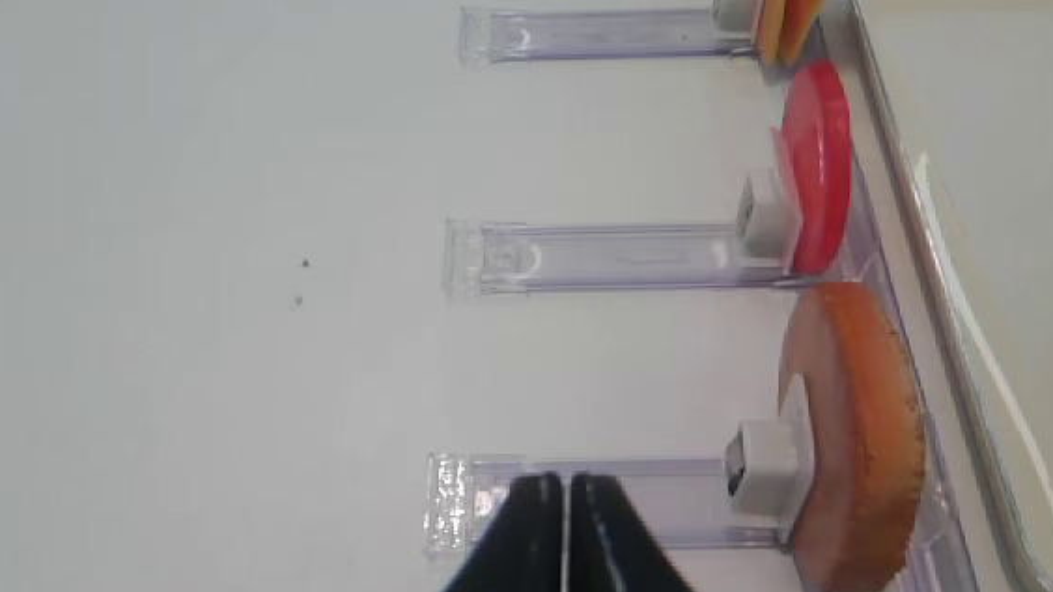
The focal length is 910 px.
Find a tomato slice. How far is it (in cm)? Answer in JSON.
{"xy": [814, 127], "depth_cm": 33.1}
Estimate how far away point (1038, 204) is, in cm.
38.3
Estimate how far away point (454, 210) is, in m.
0.39
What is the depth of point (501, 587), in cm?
8.5
